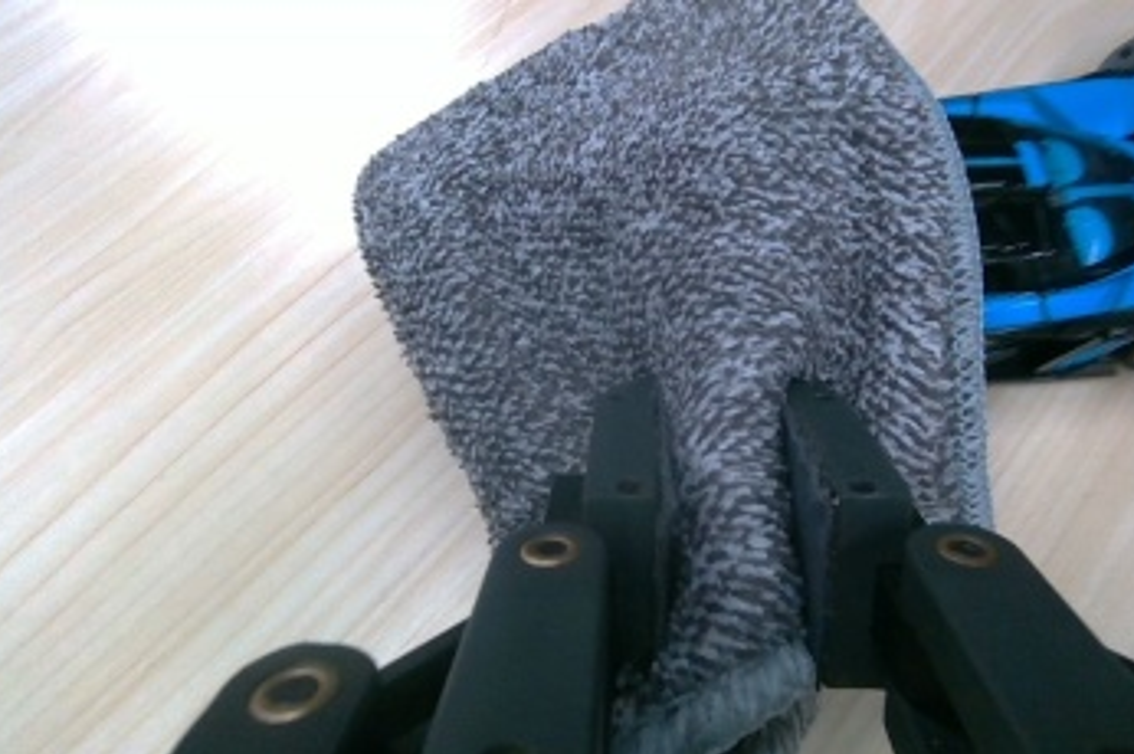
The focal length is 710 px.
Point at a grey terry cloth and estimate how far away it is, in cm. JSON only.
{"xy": [676, 211], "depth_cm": 10.2}
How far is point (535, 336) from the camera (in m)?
0.112
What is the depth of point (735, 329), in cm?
9.5
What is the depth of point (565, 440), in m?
0.109
